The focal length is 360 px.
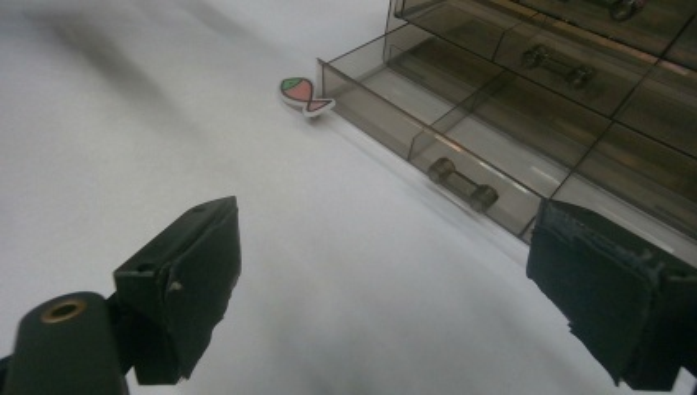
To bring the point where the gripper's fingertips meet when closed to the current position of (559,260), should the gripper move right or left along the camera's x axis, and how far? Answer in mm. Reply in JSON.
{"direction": "right", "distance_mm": 37}

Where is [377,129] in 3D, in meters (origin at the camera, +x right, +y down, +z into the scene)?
(0.017, -0.040, 0.210)

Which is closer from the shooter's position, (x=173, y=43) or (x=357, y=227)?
(x=357, y=227)

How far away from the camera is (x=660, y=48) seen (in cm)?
15.8

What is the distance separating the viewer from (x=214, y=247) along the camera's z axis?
0.08m

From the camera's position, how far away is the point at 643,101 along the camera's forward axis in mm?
171

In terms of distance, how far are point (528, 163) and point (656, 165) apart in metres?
0.06

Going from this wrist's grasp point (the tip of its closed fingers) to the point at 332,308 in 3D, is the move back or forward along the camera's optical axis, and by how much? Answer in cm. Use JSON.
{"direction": "forward", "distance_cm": 3.6}

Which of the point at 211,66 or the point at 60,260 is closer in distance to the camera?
the point at 60,260

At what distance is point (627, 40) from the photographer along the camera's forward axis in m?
0.16

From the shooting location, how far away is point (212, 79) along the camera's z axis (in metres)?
0.25

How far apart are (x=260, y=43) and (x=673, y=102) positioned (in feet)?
0.86

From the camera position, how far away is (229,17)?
1.012 ft

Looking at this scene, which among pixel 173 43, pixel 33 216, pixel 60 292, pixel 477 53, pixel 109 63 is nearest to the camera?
pixel 60 292

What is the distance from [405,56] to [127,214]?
0.20m

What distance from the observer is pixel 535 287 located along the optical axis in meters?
0.16

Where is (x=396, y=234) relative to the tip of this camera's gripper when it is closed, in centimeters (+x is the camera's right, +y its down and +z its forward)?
(1.5, 1.2, 6.2)

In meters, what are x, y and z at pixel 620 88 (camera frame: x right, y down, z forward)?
(0.135, -0.054, 0.175)

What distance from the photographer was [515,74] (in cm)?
20.8

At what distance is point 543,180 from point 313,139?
0.446 ft

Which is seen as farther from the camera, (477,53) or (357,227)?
(477,53)

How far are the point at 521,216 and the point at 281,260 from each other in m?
0.12

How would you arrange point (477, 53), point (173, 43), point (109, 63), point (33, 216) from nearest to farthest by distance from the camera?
point (33, 216) < point (477, 53) < point (109, 63) < point (173, 43)

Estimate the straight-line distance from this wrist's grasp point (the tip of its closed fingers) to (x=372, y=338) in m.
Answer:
0.06

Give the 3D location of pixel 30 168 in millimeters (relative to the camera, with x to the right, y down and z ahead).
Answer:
(-167, -15, 186)

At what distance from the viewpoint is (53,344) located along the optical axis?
52mm
